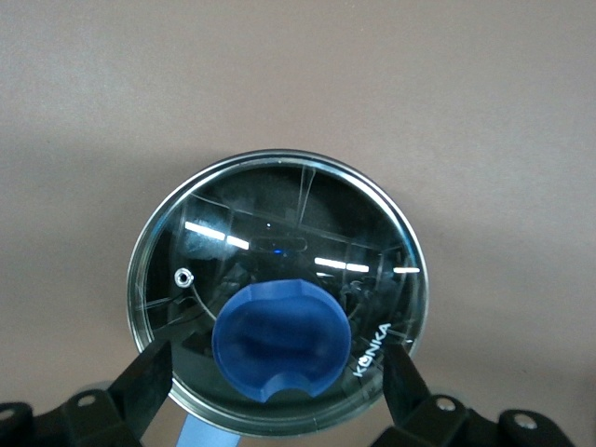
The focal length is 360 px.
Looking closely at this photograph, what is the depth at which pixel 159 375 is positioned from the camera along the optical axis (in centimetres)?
13.8

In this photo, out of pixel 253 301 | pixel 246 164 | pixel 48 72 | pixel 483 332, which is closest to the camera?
pixel 253 301

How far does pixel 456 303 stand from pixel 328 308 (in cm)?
18.4

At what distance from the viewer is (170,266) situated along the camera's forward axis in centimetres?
21.1

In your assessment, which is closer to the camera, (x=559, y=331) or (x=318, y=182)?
(x=318, y=182)

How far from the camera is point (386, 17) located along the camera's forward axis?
0.858ft

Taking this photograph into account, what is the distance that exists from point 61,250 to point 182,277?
13.4 cm

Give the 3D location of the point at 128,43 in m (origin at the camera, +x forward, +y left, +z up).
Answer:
(0.258, 0.124, 0.133)

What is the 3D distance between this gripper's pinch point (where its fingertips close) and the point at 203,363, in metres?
0.079

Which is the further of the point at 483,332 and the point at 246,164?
the point at 483,332

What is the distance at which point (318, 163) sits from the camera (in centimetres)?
20.3

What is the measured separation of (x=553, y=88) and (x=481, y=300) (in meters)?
0.175

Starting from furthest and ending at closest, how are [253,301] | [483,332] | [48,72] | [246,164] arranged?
[483,332]
[48,72]
[246,164]
[253,301]

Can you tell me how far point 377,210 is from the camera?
21.5cm

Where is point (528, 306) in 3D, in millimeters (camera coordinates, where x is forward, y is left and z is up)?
(303, -193, -67)

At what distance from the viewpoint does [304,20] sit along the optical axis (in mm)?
260

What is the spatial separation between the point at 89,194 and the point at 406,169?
244 mm

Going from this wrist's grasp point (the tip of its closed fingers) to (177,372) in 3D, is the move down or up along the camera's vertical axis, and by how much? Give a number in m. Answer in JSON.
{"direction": "down", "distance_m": 0.026}

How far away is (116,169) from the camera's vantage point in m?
0.272

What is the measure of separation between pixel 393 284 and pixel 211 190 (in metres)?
0.120

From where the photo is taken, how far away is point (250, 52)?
0.262 meters

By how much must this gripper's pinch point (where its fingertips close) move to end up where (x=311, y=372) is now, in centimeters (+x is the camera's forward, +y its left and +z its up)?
(0.1, -1.5, -0.4)

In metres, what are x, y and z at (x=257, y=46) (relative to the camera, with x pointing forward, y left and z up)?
(0.261, 0.032, 0.132)

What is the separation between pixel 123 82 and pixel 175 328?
0.181 m

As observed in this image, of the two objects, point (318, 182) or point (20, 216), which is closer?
point (318, 182)

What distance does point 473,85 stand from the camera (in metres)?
0.272

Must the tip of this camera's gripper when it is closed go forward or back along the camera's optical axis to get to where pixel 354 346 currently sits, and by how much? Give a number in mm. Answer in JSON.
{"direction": "forward", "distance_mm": 51}
